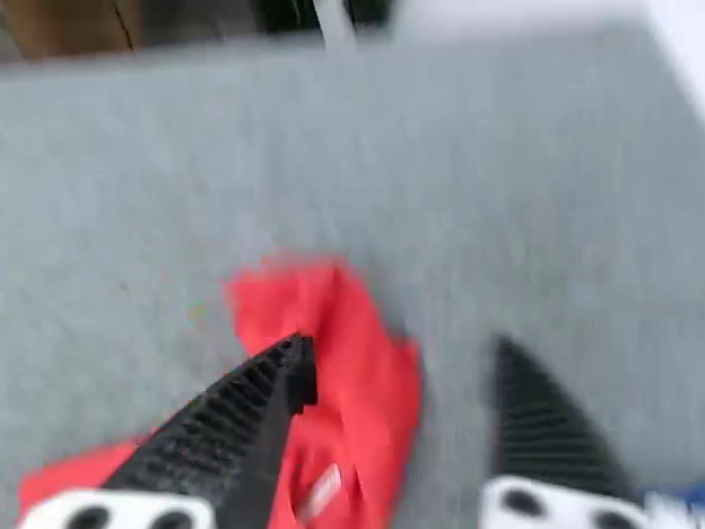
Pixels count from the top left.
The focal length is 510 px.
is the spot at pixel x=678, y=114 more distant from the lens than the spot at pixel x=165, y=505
Yes.

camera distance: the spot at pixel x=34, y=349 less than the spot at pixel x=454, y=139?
Yes.

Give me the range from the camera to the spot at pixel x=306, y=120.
About 39.8 cm.

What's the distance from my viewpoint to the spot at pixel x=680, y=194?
About 39.4 cm.

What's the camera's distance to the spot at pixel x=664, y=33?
About 43.5 cm.

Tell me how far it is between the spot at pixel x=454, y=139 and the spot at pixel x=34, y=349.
About 33.5 cm.

